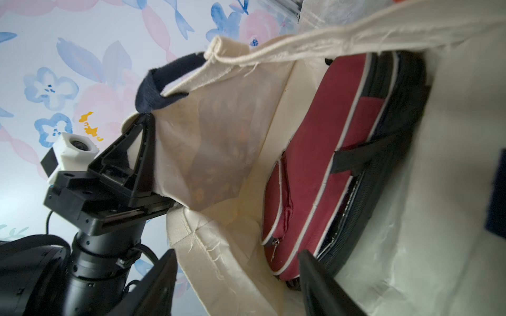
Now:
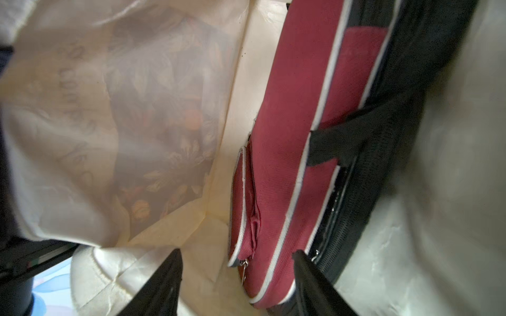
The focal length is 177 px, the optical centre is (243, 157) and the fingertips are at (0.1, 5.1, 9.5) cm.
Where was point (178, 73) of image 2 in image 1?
[240, 101]
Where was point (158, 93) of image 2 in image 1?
[225, 114]
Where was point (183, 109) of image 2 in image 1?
[238, 126]
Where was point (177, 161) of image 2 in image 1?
[228, 164]
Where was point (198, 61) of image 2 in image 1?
[254, 93]
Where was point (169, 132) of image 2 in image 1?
[227, 141]
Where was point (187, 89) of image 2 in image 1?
[243, 113]
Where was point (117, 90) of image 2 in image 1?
[203, 110]
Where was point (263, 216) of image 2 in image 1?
[295, 207]
